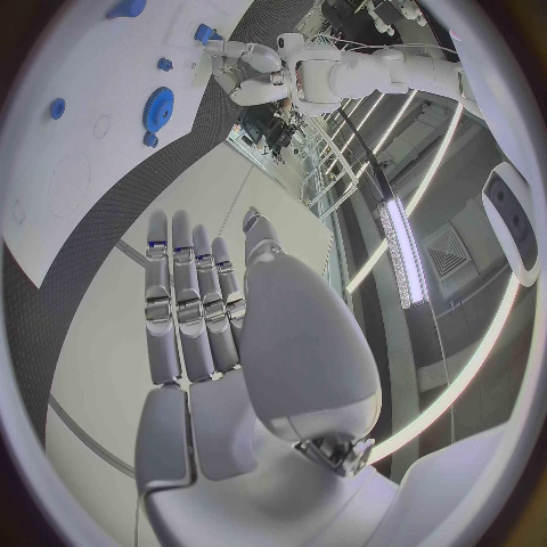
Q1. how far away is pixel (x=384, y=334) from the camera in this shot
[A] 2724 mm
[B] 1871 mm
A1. B

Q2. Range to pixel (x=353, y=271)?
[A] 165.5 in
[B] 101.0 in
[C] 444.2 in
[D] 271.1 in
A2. B

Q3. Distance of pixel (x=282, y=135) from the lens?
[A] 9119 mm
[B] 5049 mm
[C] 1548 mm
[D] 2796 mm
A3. C

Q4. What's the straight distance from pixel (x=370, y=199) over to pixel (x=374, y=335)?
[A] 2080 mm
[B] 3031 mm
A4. A

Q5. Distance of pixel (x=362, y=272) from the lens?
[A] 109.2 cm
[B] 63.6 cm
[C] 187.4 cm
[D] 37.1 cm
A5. C

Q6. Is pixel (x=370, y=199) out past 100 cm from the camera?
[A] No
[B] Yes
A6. B

